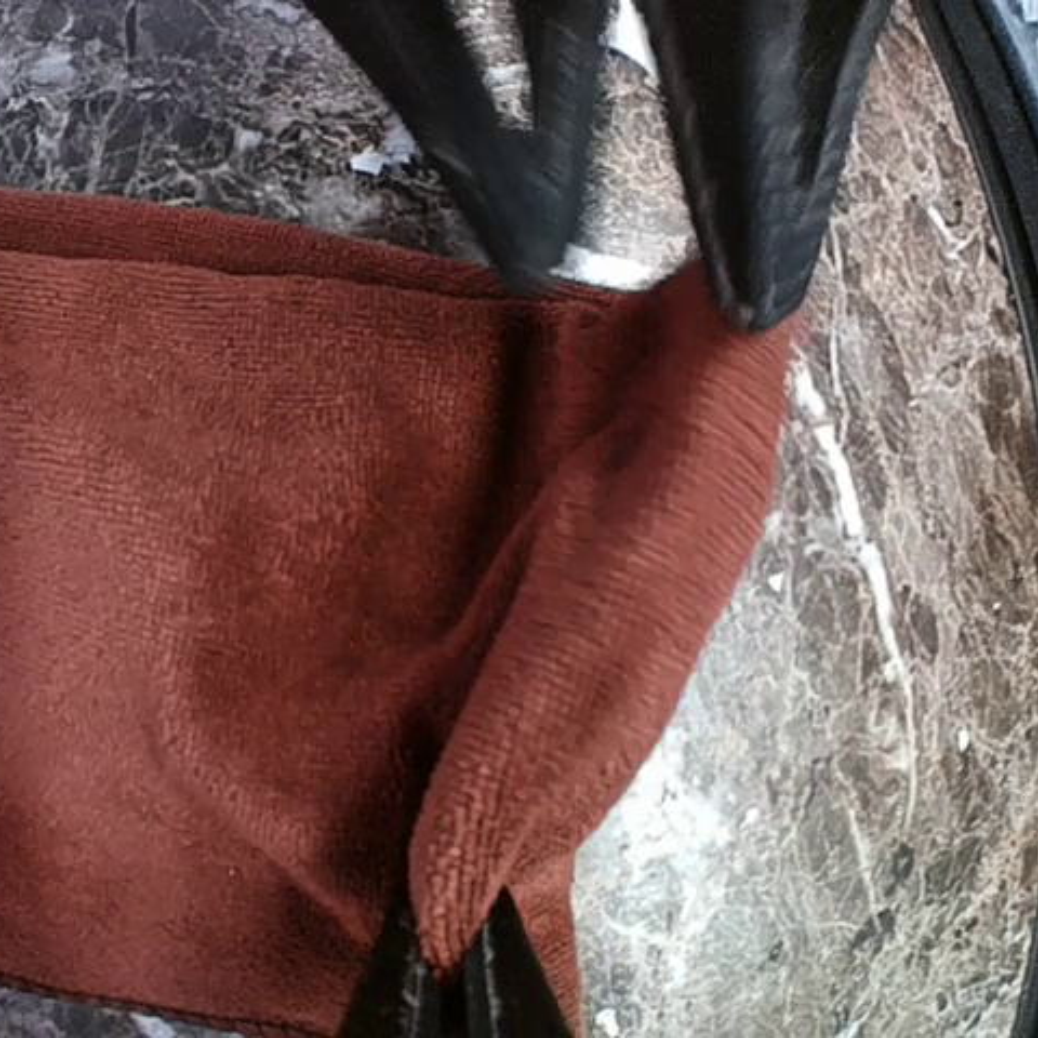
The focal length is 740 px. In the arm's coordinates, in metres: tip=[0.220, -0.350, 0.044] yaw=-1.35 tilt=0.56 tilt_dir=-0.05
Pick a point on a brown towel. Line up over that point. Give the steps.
Brown towel: at (241, 578)
Spot straight below the gripper: (424, 849)
Error right in the image: about -0.028 m
Error up in the image: about 0.047 m
Image right, in the arm's axes = (cos(yaw), sin(yaw)) = (cos(-1.35), sin(-1.35)) = (0.219, -0.976)
Image up, in the arm's axes = (-sin(yaw), cos(yaw)) = (0.976, 0.219)
Move = error right * image right + error up * image up = -0.028 * (0.219, -0.976) + 0.047 * (0.976, 0.219) = (0.040, 0.038) m
Goal = tip + move = (0.220, -0.350) + (0.040, 0.038) = (0.260, -0.312) m
Length of the move = sqrt(0.040^2 + 0.038^2) = 0.055 m
Lined up already (within 0.02 m)? 0.055 >= 0.02, so no
